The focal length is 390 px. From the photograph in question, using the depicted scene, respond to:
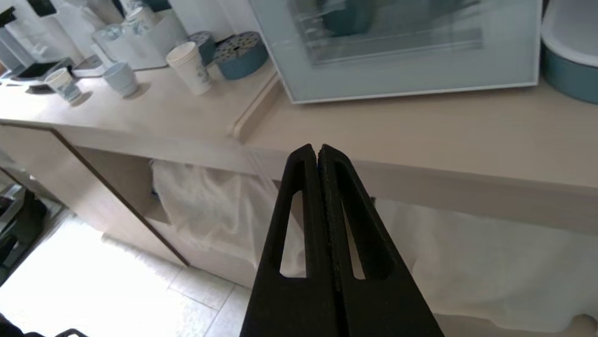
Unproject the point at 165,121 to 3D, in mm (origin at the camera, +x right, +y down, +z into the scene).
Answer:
(-302, -107, 886)

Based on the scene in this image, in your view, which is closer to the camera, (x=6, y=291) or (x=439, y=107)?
(x=439, y=107)

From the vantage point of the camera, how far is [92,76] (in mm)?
1295

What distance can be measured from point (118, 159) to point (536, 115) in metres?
1.29

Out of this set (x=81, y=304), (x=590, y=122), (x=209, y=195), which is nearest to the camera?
(x=590, y=122)

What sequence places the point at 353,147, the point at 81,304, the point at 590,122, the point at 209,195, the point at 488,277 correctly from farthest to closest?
the point at 81,304 > the point at 209,195 > the point at 488,277 > the point at 353,147 > the point at 590,122

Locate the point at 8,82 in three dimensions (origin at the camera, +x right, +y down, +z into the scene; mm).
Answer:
(-1233, -365, 1629)

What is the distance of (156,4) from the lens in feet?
3.81

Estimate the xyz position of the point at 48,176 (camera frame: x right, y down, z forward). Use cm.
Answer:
(-112.9, 3.6, 173.0)

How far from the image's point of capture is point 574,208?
0.46m

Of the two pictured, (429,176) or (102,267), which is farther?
(102,267)

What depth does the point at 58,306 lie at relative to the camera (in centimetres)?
194.8

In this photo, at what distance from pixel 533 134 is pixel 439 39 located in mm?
172

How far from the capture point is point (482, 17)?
1.638 feet

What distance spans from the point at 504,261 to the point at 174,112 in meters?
0.75

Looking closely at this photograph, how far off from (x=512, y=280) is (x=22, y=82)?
172.9 cm

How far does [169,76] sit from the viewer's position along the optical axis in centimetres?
105.3

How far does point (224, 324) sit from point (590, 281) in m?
1.21

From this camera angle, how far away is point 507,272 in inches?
29.36

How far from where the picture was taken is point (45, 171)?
166.9 centimetres

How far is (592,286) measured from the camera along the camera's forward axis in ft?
2.25

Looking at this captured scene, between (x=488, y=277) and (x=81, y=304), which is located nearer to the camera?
(x=488, y=277)

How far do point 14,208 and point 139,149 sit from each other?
1.99m
